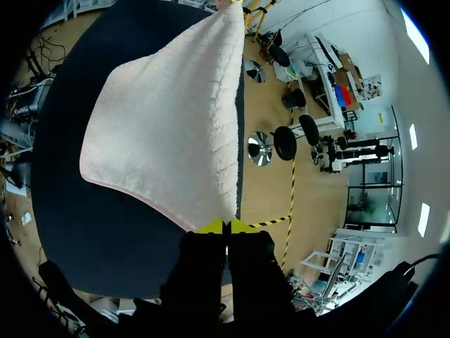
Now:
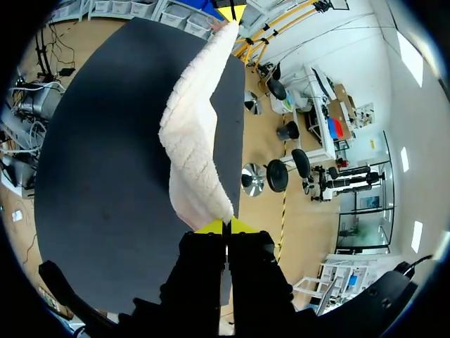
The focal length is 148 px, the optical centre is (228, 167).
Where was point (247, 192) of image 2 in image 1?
[255, 162]
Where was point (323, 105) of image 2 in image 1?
[329, 73]
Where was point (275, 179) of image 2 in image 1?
[284, 148]
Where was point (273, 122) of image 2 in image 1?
[279, 90]
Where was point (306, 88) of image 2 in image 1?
[310, 56]
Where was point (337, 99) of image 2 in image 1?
[344, 68]
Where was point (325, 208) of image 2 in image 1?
[334, 180]
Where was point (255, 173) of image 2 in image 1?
[262, 142]
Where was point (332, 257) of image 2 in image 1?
[341, 231]
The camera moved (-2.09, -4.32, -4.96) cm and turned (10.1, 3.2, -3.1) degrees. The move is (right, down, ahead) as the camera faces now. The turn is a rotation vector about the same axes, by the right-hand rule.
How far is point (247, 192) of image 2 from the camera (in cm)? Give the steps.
Match in image 1: (255, 162)
Lens distortion: small
Corrected for the turn = (255, 162) rotated by (-10.1, -3.2, 3.1) degrees = (246, 189)
Disparity in y = 189 - 192 = -3 px, too small to triangulate
Estimated depth ≈ 150.2 cm
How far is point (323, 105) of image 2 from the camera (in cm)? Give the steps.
Match in image 1: (329, 73)
Lens distortion: too large to triangulate
Estimated depth ≈ 149.3 cm
